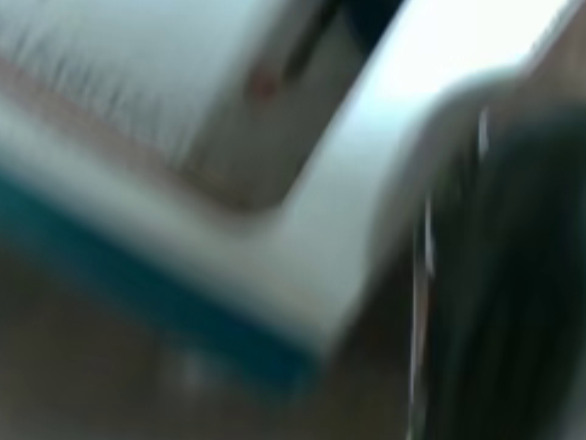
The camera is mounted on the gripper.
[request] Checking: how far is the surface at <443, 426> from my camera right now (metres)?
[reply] 0.097 m
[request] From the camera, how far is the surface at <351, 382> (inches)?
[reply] 5.3 in
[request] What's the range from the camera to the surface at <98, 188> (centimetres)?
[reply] 9.5 cm
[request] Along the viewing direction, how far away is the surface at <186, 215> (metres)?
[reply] 0.094 m
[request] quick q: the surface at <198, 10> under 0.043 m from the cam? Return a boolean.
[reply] false
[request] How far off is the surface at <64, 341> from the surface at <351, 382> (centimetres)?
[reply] 4.9 cm
